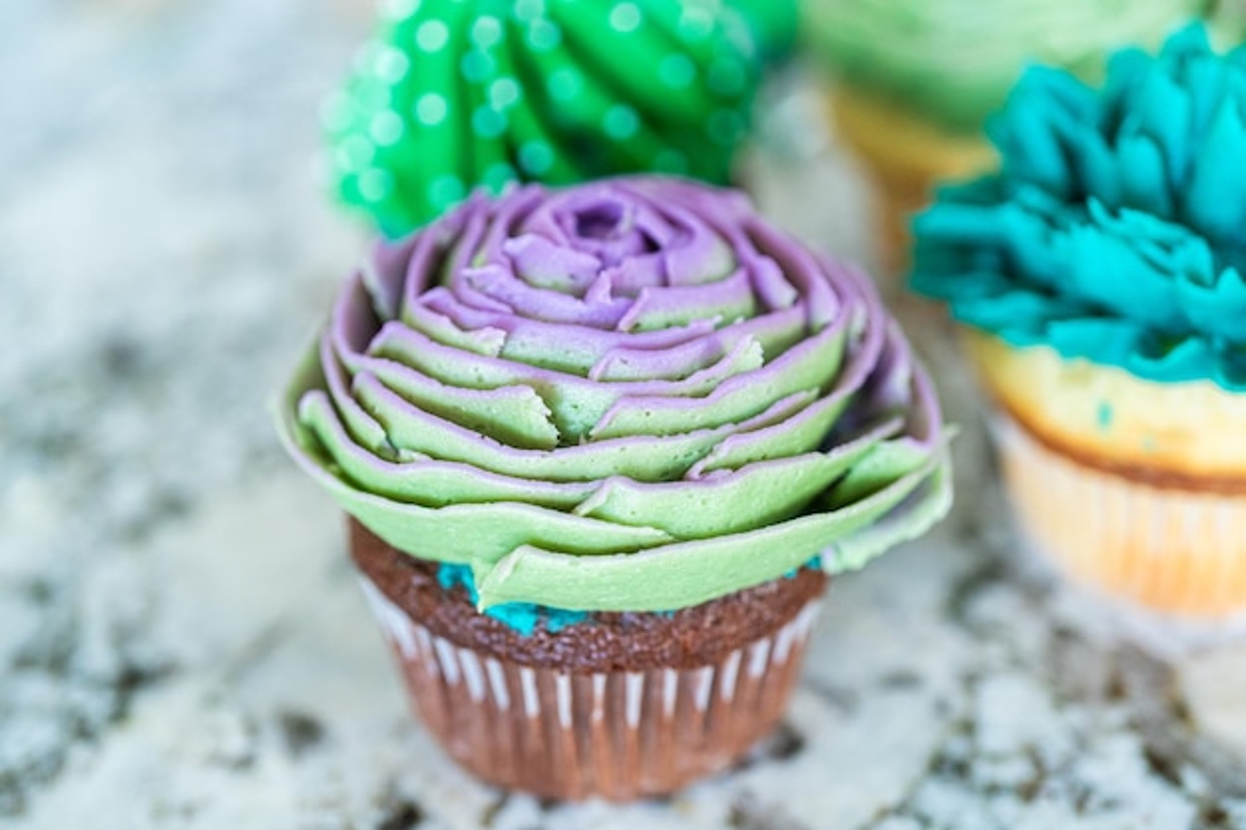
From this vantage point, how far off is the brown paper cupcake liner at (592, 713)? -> 0.296 m
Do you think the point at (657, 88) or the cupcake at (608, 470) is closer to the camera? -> The cupcake at (608, 470)
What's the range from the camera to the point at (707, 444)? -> 0.277 m
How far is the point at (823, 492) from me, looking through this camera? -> 0.290 m
